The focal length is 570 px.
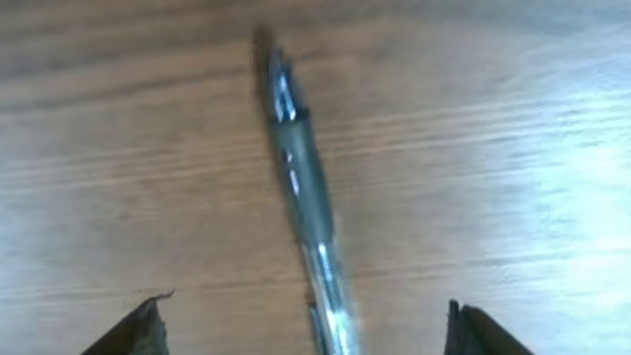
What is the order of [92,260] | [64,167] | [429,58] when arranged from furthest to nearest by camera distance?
[92,260]
[64,167]
[429,58]

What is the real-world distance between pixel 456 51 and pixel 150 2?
7.8 centimetres

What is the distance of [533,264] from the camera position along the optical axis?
0.594ft

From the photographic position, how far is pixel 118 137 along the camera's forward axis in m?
0.161

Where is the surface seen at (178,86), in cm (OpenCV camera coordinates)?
(-3.7, -2.4, 15.1)

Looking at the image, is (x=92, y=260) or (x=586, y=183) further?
(x=92, y=260)

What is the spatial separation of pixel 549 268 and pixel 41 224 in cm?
16.0

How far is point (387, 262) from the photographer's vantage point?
18.3 centimetres

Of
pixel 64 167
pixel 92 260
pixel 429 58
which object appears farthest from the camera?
pixel 92 260

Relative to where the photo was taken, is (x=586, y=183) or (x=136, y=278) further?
(x=136, y=278)

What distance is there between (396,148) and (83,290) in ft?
0.384

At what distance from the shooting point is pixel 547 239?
17.5 centimetres

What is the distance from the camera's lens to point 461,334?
90 mm

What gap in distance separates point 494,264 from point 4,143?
152 mm

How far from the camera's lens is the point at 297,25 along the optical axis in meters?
0.140

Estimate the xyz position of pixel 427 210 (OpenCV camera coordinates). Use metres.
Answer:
(0.033, 0.009, 0.171)

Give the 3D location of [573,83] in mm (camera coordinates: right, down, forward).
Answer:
(67, -24, 146)

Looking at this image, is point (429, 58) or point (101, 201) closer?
point (429, 58)

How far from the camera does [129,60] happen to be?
147mm

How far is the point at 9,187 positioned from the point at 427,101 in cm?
12.7

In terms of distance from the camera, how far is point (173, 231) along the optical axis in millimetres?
180

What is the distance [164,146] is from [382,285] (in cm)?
8.2

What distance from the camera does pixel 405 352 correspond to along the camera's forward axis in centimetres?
20.6
